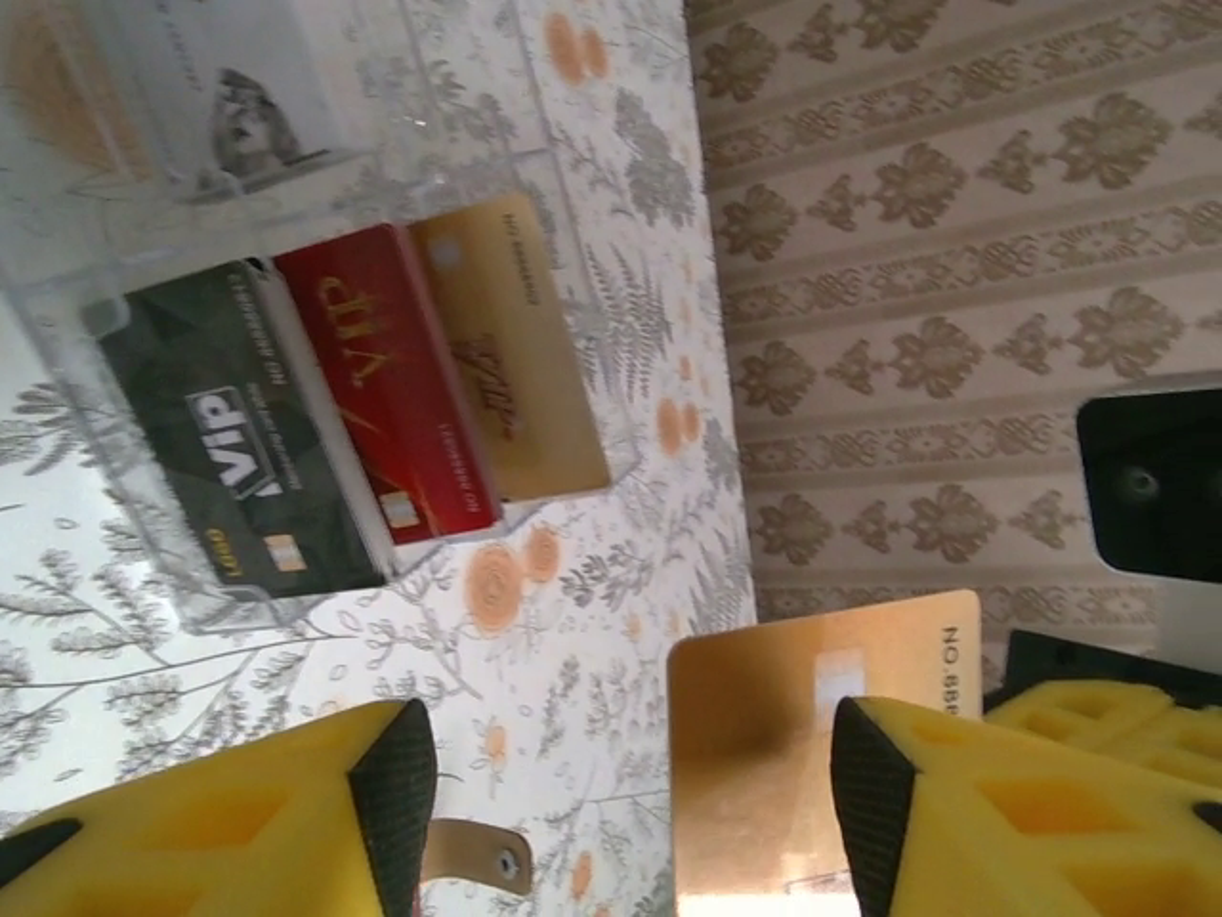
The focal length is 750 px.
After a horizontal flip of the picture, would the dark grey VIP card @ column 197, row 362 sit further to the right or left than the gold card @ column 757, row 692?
Right.
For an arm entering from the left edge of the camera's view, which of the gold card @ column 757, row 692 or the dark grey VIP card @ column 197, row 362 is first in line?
The dark grey VIP card.
